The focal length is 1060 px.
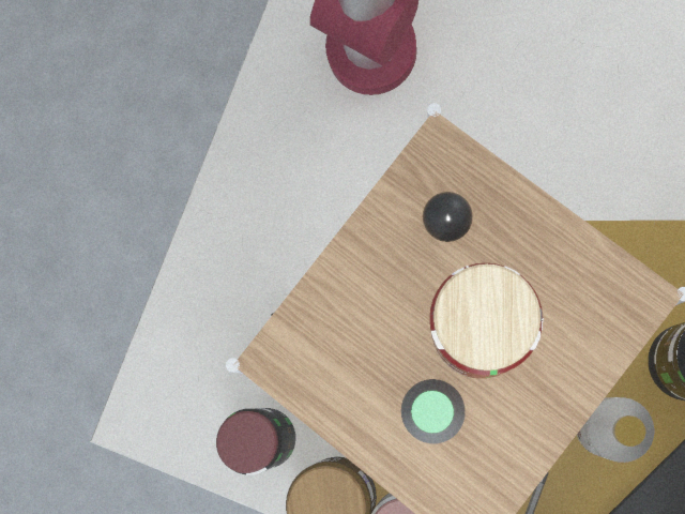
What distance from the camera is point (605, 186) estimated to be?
4.106 ft

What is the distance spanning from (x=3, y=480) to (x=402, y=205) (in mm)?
1393

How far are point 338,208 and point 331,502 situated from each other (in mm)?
360

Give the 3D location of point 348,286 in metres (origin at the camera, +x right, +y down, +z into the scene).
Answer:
(0.005, 0.026, 0.929)

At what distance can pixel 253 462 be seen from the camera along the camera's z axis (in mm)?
1112

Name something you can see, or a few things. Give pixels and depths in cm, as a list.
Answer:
- bottle [432, 411]: 76.9 cm
- ball [447, 216]: 88.7 cm
- jar [255, 440]: 111.4 cm

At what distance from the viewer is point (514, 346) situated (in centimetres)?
76.9

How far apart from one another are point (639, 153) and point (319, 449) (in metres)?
0.51

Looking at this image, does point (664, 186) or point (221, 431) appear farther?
point (664, 186)

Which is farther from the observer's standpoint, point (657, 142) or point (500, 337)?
point (657, 142)

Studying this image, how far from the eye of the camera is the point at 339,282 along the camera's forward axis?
931 mm

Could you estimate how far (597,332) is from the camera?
0.90m

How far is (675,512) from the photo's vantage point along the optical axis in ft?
3.89

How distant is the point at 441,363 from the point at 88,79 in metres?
1.43

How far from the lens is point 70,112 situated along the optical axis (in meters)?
2.13

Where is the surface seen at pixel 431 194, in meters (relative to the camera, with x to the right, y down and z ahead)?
(0.078, -0.055, 0.933)

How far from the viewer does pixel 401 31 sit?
1169 millimetres
